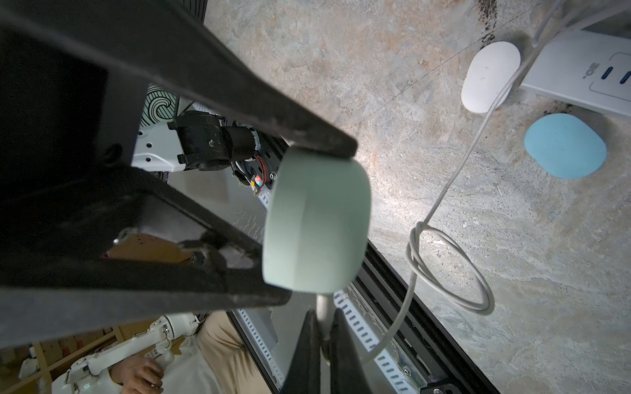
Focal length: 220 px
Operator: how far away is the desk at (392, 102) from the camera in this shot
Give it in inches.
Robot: About 11.5 in from the camera.
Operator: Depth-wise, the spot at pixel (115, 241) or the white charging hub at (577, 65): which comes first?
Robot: The spot at pixel (115, 241) is closer to the camera.
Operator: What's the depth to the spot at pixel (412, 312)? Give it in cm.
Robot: Estimated at 33.6 cm.
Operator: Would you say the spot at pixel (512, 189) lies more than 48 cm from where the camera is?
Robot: Nope
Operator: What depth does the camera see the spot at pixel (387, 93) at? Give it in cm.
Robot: The depth is 29.4 cm.
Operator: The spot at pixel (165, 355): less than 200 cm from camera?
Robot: Yep
